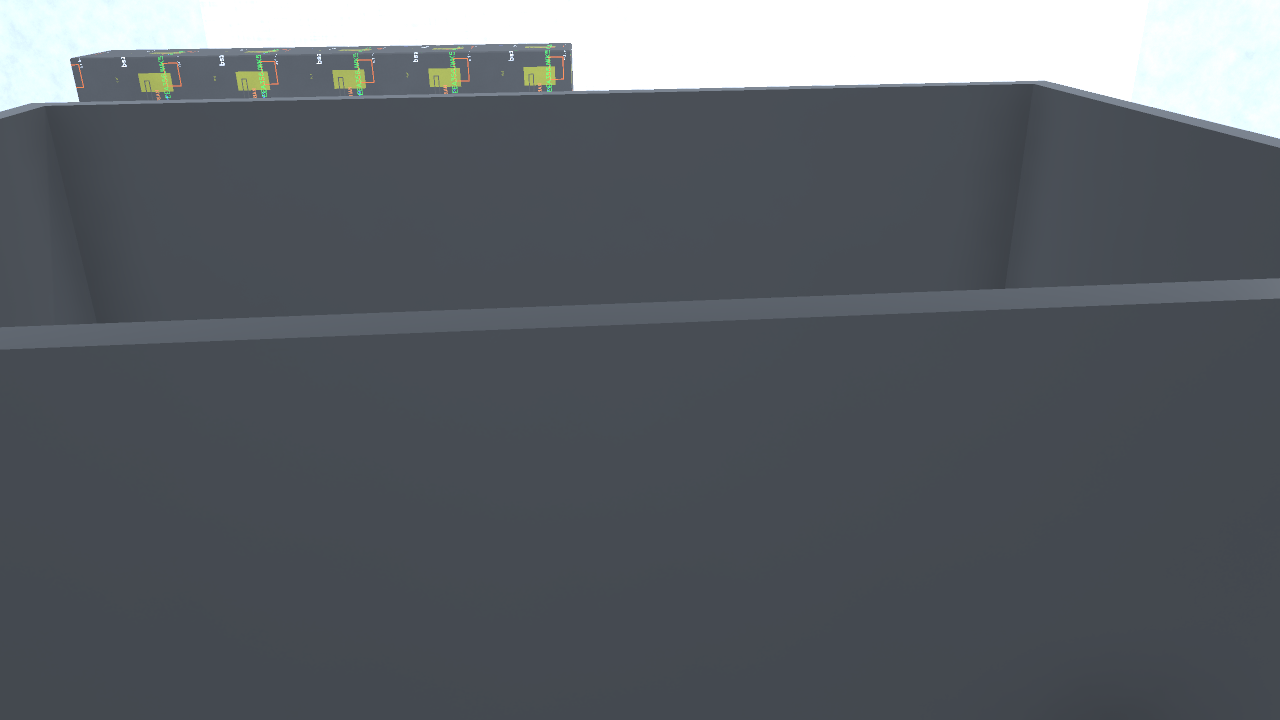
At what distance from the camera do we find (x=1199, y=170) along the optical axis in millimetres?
436

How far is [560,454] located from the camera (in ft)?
0.720

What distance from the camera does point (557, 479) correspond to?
0.222 meters

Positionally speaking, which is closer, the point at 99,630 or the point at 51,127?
the point at 99,630

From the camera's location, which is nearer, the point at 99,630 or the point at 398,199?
the point at 99,630

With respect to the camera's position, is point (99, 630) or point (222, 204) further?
point (222, 204)

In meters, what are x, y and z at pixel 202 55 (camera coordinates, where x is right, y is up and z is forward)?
(-0.270, 0.188, 0.599)

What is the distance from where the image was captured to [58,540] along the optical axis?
0.712 feet

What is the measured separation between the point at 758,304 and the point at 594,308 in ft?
0.122

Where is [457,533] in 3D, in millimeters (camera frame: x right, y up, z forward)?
(-42, -40, 225)

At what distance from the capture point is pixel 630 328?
0.686ft

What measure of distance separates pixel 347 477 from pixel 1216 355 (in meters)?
0.201

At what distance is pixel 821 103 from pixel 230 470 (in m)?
0.451

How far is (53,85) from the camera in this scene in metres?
3.357

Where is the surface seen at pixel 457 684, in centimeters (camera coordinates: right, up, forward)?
(-4.5, -8.1, 24.1)

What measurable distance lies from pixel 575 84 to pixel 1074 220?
468 millimetres

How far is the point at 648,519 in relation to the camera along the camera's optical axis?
0.748 feet

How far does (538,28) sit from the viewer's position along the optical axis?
0.845 meters

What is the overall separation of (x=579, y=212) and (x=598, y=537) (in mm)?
386

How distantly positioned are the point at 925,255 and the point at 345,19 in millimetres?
550

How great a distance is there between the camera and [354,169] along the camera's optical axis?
57.0cm
